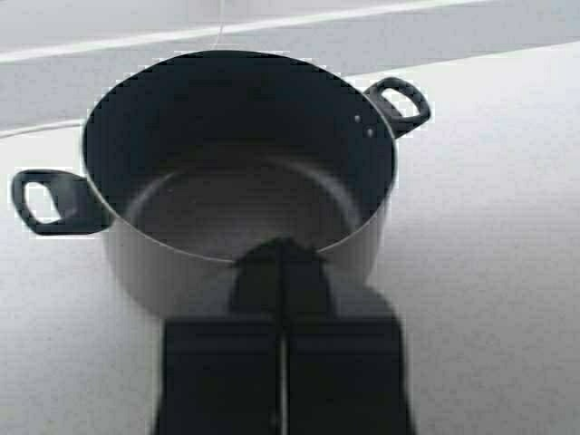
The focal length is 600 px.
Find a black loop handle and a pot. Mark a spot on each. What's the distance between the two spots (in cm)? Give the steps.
Black loop handle: pixel (83, 215), depth ≈ 44.7 cm
Pot: pixel (218, 153), depth ≈ 63.4 cm
Difference in the image plane ≈ 10.5 cm
Depth difference = 63.4 − 44.7 = 18.7 cm
Distance = √(difference in the image plane² + depth difference²) = √(10.5² + 18.7²) = 21.4 cm
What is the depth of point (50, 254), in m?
0.559
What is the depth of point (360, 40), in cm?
76.0
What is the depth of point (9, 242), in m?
0.566
